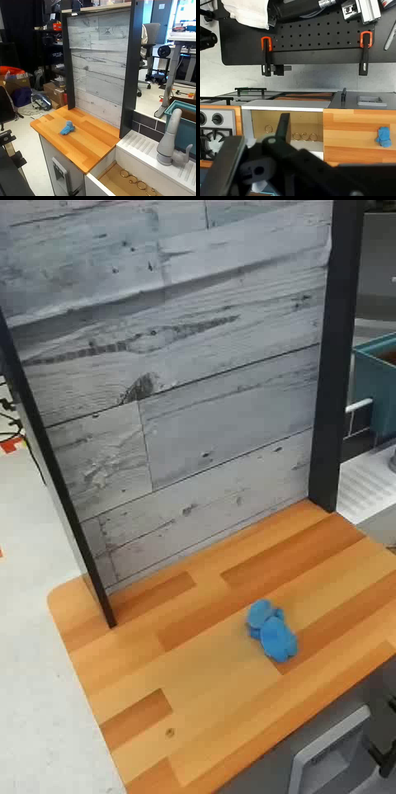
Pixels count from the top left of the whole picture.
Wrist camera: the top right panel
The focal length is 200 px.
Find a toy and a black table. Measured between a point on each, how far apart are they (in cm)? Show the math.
Toy: at (384, 137), depth ≈ 64.7 cm
Black table: at (323, 55), depth ≈ 70.7 cm
Offset across the image ≈ 33.7 cm
Depth offset = 70.7 − 64.7 = 6.0 cm
Straight-line distance = √(offset across the image² + depth offset²) = √(33.7² + 6.0²) = 34.2 cm
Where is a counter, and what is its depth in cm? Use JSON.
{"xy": [348, 136], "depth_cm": 70.8}
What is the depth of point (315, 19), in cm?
69.3
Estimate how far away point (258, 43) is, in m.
0.763
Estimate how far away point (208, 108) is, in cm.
83.2
